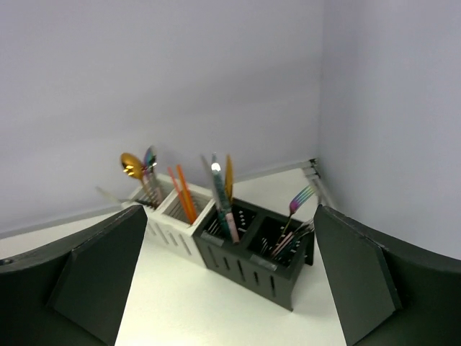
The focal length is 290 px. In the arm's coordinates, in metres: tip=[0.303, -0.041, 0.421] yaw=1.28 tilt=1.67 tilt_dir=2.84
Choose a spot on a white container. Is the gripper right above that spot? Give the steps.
White container: at (168, 228)
Spot straight below the gripper: below the image
Error right in the image ≈ -0.171 m
Error up in the image ≈ 0.227 m
Image right, in the arm's axes = (cos(yaw), sin(yaw)) = (cos(1.28), sin(1.28)) = (0.287, 0.958)
Image up, in the arm's axes = (-sin(yaw), cos(yaw)) = (-0.958, 0.287)
Move = error right × image right + error up × image up = -0.171 × (0.287, 0.958) + 0.227 × (-0.958, 0.287) = (-0.267, -0.099) m
Goal = tip + move = (0.303, -0.041) + (-0.267, -0.099) = (0.036, -0.140) m
Distance to move = √((-0.267)² + (-0.099)²) = 0.285 m
Lined up (within 0.02 m)? 0.285 ≥ 0.02, so no
